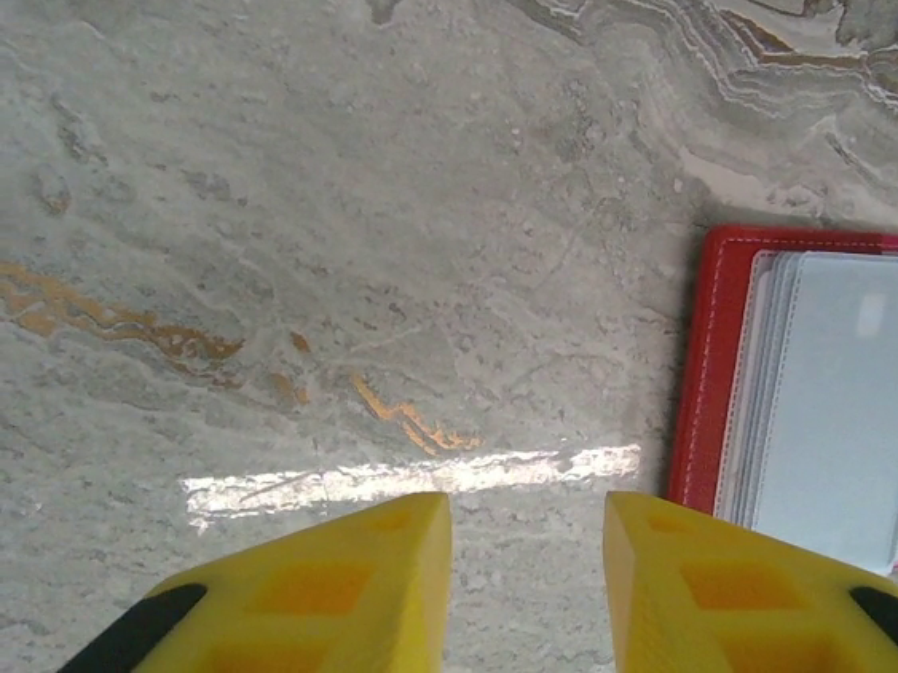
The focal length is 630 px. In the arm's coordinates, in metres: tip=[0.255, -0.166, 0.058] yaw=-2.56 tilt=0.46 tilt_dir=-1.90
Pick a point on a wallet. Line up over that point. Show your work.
Wallet: pixel (846, 404)
Going straight down, the gripper lands at: (449, 421)
Error right in the image ≈ 0.102 m
Error up in the image ≈ -0.006 m (as if seen from straight overhead; perspective puts the point's pixel above the landing spot)
Image right, in the arm's axes = (cos(yaw), sin(yaw)) = (cos(-2.56), sin(-2.56)) = (-0.836, -0.549)
Image up, in the arm's axes = (-sin(yaw), cos(yaw)) = (0.549, -0.836)
Move = error right * image right + error up * image up = 0.102 * (-0.836, -0.549) + (-0.006) * (0.549, -0.836) = (-0.089, -0.051) m
New position = tip + move = (0.255, -0.166) + (-0.089, -0.051) = (0.166, -0.217) m
Length of the move = sqrt((-0.089)^2 + (-0.051)^2) = 0.103 m
Lined up to begin with (within 0.02 m)? 0.103 >= 0.02, so no
